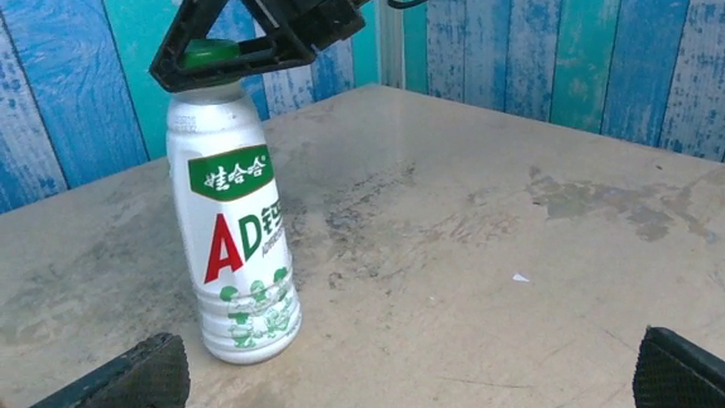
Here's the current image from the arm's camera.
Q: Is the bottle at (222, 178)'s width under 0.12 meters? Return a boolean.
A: True
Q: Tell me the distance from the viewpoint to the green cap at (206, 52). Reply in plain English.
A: About 0.241 meters.
